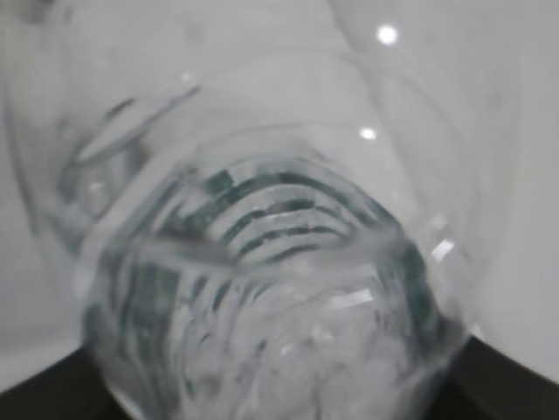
Tell me how far it is between the surface at (46, 308) and the surface at (497, 341). Reply in plain English. Around 0.388 metres.
Given 0.17 metres, is the surface at (493, 272) nearer the camera than that? (Y/N) N
Estimate the distance from the camera to the surface at (547, 73). Reply in plain English. Maybe 0.360 metres.
How far is the surface at (510, 90) from me, looking through this camera? Reply in plain English. I'd say 0.373 metres.
How far away does the surface at (510, 285) sit from the point where this was shot? Reply in plain English. Close to 0.400 metres.
Where along the depth axis is the surface at (497, 341), counting from the camera? Reply in plain English. I'd estimate 0.414 metres.
From where this photo was taken, how far away is the surface at (51, 314)? Reply in plain English. The surface at (51, 314) sits about 0.220 metres away.
What is the depth value of the surface at (46, 308)? Reply in plain English. Close to 0.220 metres.
